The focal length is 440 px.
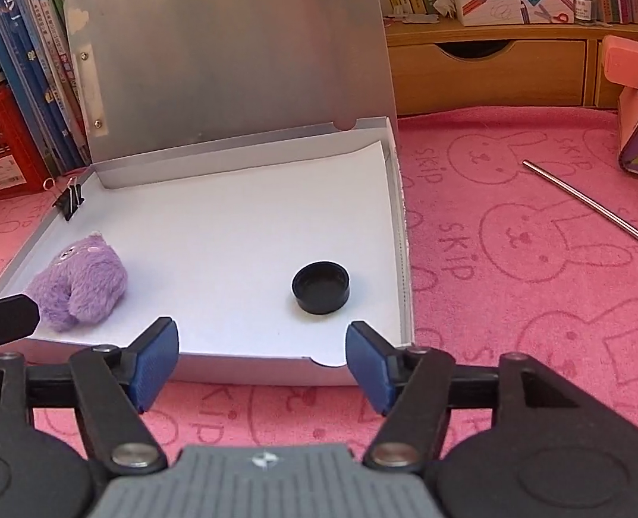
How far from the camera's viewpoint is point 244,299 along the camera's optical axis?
275 millimetres

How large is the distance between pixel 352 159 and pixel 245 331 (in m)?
0.182

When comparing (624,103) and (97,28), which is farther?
(97,28)

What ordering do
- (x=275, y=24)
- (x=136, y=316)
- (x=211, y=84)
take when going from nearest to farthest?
1. (x=136, y=316)
2. (x=275, y=24)
3. (x=211, y=84)

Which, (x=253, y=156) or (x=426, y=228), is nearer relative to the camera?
(x=426, y=228)

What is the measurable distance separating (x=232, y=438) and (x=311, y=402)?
0.143 feet

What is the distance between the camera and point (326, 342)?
242mm

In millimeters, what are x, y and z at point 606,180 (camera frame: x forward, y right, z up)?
(298, 234, 57)

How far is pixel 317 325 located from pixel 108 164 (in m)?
0.284

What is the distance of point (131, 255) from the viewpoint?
1.070ft

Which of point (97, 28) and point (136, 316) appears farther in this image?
point (97, 28)

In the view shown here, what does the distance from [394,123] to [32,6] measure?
39.0 centimetres

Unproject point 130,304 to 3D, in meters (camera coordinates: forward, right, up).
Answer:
(0.287, -0.130, -0.033)

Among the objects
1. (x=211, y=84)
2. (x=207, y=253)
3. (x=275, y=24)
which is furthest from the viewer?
(x=211, y=84)

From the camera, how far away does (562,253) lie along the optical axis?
259mm

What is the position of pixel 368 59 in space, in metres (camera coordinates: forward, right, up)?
(0.343, 0.044, 0.165)

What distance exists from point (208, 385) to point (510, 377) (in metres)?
0.185

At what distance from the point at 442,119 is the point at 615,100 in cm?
18.9

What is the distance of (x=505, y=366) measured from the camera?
0.290 ft

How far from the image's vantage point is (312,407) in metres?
0.216

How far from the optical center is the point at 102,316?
273 millimetres

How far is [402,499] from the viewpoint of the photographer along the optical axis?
0.051m

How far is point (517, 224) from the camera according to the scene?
0.937ft
